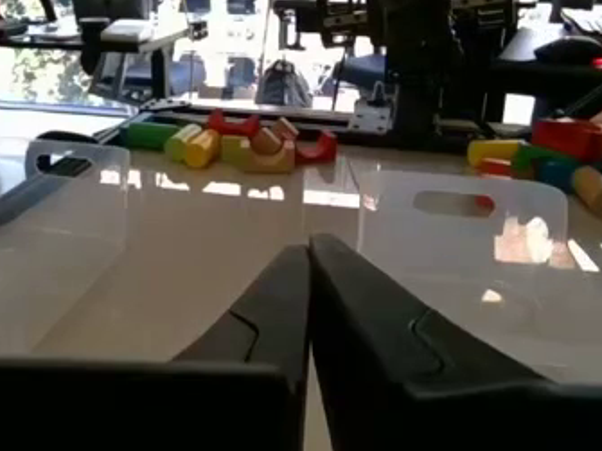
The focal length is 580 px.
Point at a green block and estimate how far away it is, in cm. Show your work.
Position in the image: (144, 133)
Edge pixels: (124, 136), (169, 136)
Apparent size = 169 − 124 = 45 px
True size ≈ 5.9 cm
Depth = focal length × true size ÷ apparent size = 580 × 5.9 ÷ 45 = 76.0 cm
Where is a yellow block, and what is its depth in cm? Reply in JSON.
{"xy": [484, 150], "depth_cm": 66.9}
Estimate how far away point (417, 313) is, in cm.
7.3
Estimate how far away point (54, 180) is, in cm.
55.0
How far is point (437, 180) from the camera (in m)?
0.418
